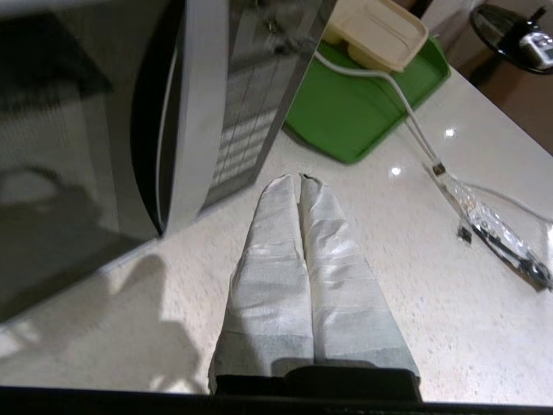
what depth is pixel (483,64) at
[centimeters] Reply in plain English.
The depth is 156 centimeters.
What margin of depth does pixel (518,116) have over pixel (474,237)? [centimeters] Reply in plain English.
Roughly 107 centimeters.
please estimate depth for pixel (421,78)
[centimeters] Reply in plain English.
It's about 64 centimeters away.
